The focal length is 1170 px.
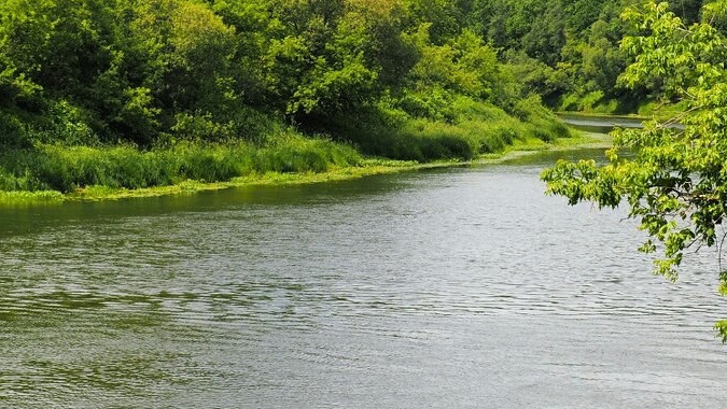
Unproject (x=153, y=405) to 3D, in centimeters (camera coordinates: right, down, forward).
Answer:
(-268, 256, 1482)

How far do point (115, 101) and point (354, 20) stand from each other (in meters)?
18.4

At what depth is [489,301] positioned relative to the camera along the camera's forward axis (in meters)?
22.6

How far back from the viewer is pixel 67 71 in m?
49.2

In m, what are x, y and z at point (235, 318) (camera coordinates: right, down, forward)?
(-2.24, 1.98, 20.32)

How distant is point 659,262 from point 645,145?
4.03 feet

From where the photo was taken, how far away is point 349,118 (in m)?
62.9

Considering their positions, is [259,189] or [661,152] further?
[259,189]

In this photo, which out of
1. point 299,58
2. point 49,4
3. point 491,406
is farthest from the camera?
point 299,58

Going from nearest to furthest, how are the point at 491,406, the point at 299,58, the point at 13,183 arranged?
the point at 491,406, the point at 13,183, the point at 299,58

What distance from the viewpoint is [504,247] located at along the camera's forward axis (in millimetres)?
30278

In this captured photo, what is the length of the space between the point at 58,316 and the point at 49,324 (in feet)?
2.16

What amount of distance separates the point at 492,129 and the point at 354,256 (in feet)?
172

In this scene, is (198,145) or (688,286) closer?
(688,286)

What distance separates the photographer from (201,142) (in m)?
49.9

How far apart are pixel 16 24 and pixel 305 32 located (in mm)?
18768

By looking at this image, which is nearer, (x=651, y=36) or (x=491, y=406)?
(x=651, y=36)

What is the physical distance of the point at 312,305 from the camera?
852 inches

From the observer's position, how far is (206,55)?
51278 mm

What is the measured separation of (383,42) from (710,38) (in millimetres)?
52820

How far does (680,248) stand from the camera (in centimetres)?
1195

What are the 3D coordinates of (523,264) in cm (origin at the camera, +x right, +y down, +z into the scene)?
(372, 138, 2749)

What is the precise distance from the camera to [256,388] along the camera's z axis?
1568 centimetres
